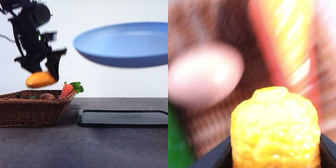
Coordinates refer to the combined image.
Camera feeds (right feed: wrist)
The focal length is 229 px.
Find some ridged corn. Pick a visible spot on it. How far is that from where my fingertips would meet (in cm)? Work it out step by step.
Where the fingertips would meet: at (279, 139), depth: about 12.3 cm
Ridged corn: at (276, 147), depth: about 8.8 cm
Forward = object depth - fingertip depth = 8.8 - 12.3 = -3.5 cm
Right of the fingertips: about -0.1 cm
Down from the fingertips: about -0.5 cm
Distance = sqrt(forward^2 + right^2 + down^2) = sqrt((-3.5)^2 + (-0.1)^2 + (-0.5)^2) = 3.5 cm
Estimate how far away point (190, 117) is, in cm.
19.9
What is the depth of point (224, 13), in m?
0.19
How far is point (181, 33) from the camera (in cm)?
18.4
